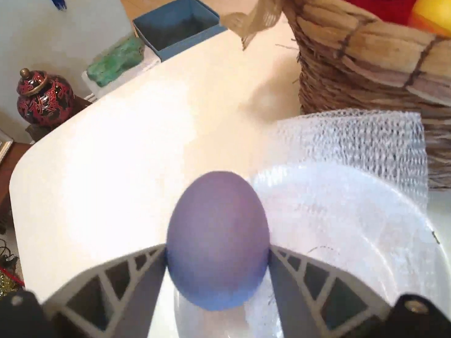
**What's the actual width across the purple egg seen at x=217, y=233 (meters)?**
Approx. 0.043 meters.

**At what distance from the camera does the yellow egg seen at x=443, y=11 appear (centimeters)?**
Approx. 13.7 centimeters.

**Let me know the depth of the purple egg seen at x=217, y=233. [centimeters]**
Approx. 11.4 centimeters.

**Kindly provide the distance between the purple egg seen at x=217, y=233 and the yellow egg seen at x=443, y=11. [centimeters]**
Approx. 16.2 centimeters.

